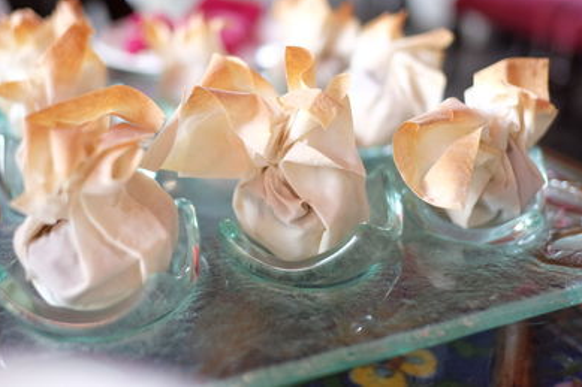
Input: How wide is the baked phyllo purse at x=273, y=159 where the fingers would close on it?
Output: about 6.8 cm
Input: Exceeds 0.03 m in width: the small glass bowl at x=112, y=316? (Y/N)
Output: Y
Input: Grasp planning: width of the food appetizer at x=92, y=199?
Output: about 5.2 cm
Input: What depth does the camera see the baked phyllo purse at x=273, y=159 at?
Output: about 38.5 cm
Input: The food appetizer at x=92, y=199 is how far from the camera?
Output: about 35.5 cm
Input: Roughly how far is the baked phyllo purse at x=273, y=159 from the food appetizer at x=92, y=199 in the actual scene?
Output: about 6.9 cm
